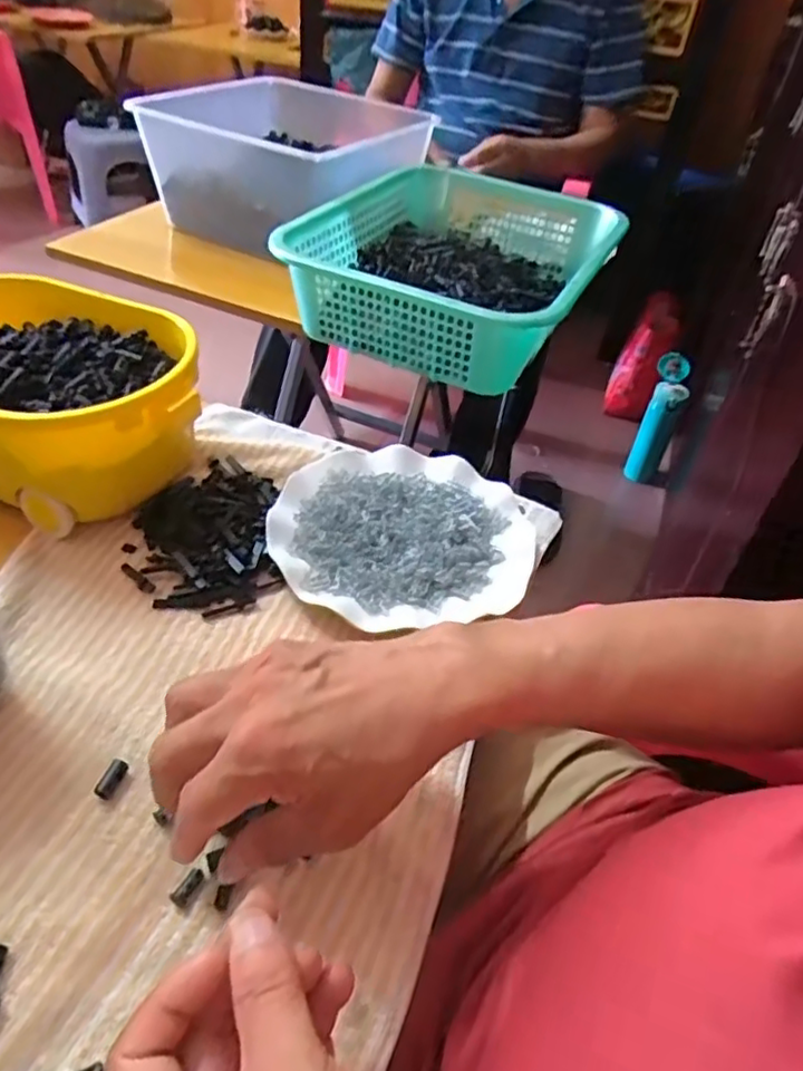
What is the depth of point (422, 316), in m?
0.73
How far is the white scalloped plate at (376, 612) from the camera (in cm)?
49.4
